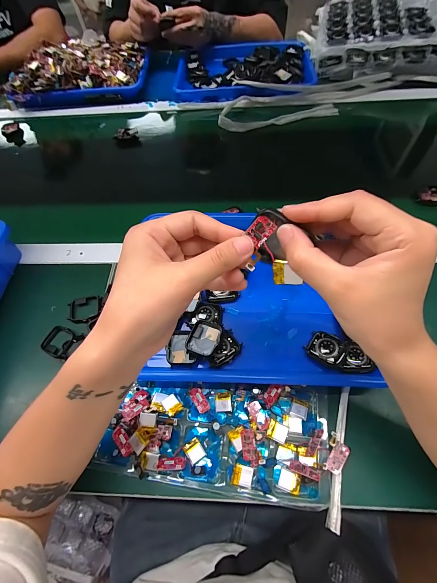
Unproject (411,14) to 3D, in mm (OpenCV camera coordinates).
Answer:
(426, -613, 624)

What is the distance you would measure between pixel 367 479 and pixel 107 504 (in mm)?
692

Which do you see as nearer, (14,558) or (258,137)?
(14,558)

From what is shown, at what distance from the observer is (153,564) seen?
1.269 ft

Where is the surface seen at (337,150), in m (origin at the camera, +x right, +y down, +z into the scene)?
(0.799, -0.943, 1.891)

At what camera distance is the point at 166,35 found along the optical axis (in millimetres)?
683

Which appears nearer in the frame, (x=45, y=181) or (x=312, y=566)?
(x=312, y=566)

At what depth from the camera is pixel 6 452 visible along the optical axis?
218 mm

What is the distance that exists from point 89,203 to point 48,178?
0.266 m

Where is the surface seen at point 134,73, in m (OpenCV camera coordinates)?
(-0.205, -0.532, 0.687)

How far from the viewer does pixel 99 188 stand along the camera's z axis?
158.1cm

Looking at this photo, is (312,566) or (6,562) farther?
(312,566)

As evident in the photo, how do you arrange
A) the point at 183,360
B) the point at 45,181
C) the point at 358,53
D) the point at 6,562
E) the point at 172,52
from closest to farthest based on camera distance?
1. the point at 6,562
2. the point at 183,360
3. the point at 358,53
4. the point at 172,52
5. the point at 45,181

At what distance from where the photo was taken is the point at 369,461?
0.300 m

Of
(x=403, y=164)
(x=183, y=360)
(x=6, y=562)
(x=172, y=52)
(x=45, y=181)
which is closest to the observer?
(x=6, y=562)

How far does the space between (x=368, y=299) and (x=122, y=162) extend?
1.697m

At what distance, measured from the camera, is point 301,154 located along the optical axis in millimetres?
1955

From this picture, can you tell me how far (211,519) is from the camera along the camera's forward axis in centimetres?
42.2

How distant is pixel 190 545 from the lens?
396mm

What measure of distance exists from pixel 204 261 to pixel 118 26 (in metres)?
1.081

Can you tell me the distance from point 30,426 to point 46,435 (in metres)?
0.013

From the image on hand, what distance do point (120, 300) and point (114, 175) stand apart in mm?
1655

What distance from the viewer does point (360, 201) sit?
16.0 cm
